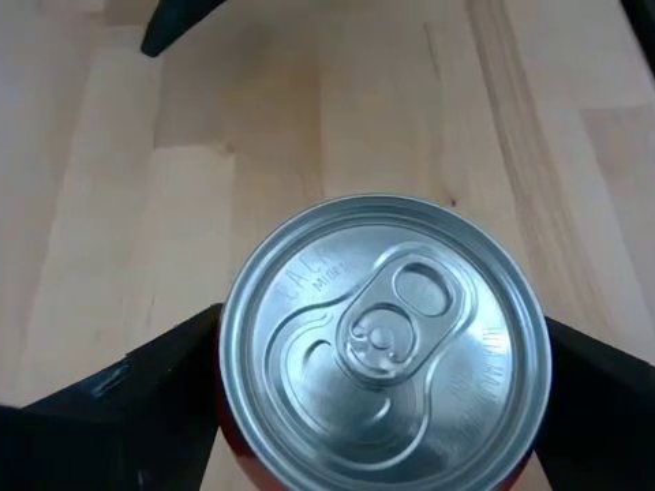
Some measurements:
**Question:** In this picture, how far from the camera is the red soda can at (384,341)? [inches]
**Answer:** 3.1 in

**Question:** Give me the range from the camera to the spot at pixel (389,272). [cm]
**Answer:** 8.5 cm

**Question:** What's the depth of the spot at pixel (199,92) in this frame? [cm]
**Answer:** 25.7 cm

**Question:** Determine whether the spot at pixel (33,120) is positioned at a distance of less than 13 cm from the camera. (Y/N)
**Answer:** N

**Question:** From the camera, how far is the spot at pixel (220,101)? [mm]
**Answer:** 254 mm

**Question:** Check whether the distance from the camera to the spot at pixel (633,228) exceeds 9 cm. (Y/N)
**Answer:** Y

